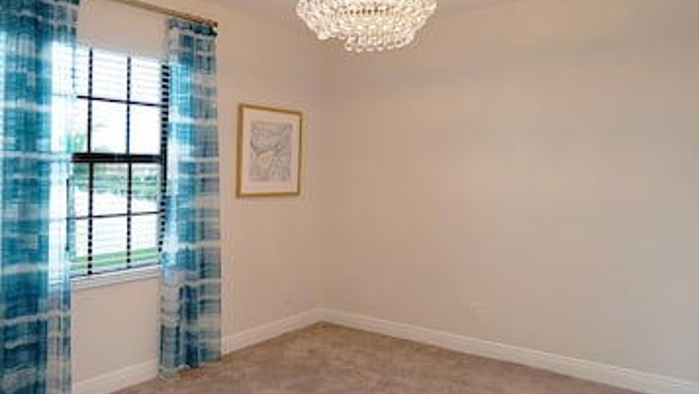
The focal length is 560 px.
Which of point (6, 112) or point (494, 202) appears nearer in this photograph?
point (6, 112)

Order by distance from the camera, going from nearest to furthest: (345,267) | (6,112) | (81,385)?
(6,112) < (81,385) < (345,267)

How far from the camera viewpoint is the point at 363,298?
5.04 metres

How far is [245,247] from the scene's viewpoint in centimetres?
445

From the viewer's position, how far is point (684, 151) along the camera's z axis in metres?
3.60

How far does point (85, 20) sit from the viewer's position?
3.22 meters

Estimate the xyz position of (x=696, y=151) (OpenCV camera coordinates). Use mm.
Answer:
(2095, -286, 3560)

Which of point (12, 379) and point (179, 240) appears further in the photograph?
point (179, 240)

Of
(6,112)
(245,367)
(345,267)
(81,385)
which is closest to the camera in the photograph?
(6,112)

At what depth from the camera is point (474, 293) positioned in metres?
4.45

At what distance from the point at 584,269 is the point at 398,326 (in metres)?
1.58

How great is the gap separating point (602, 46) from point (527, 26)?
534 millimetres

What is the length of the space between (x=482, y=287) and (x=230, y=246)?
6.39 ft

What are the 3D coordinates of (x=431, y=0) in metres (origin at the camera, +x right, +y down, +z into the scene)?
(0.35, -0.84, 2.37)

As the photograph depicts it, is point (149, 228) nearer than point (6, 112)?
No

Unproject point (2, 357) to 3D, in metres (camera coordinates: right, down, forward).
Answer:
(-1.77, 0.81, 2.82)

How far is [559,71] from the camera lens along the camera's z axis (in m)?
4.01

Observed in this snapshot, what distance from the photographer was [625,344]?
3.85 meters

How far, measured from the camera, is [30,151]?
2875 millimetres

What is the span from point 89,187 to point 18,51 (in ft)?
3.01

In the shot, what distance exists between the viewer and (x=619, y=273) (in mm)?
3856

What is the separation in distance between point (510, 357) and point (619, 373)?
0.72m

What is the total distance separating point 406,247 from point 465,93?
4.46 ft
